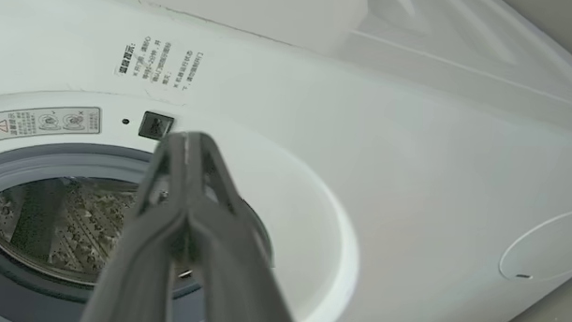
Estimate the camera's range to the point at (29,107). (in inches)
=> 12 inches from the camera.
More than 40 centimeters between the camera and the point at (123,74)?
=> No.
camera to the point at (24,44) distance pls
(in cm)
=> That's 25 centimeters.
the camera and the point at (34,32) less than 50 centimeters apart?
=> Yes.
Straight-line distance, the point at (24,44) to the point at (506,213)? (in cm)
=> About 41 centimeters, straight-line.
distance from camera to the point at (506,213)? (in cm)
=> 44 centimeters.
